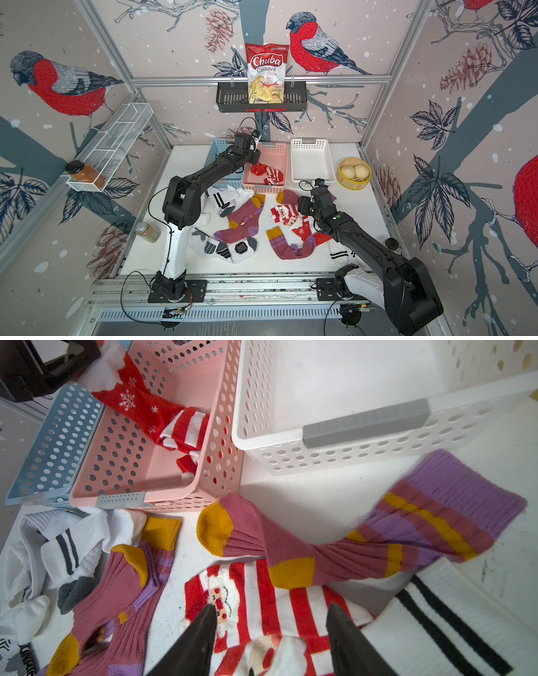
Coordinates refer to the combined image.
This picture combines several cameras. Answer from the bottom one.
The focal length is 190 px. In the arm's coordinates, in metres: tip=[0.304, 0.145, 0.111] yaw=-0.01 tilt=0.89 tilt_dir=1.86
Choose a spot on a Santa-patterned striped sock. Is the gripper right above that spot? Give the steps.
Santa-patterned striped sock: at (261, 596)
Spot straight below the gripper: (304, 602)
Gap right in the picture ~ -0.041 m
Gap up in the picture ~ 0.004 m
Picture right, in the arm's axes = (cos(yaw), sin(yaw)) = (cos(-0.01), sin(-0.01)) = (1.000, -0.010)
Picture up, in the arm's axes = (-sin(yaw), cos(yaw)) = (0.010, 1.000)
Move = gap right * picture right + gap up * picture up = -0.041 * (1.000, -0.010) + 0.004 * (0.010, 1.000) = (-0.041, 0.004) m
Goal = tip + move = (0.304, 0.145) + (-0.041, 0.004) = (0.263, 0.149) m
Distance to move = sqrt((-0.041)**2 + 0.004**2) = 0.041 m
Lined up (within 0.02 m)? 0.041 >= 0.02, so no
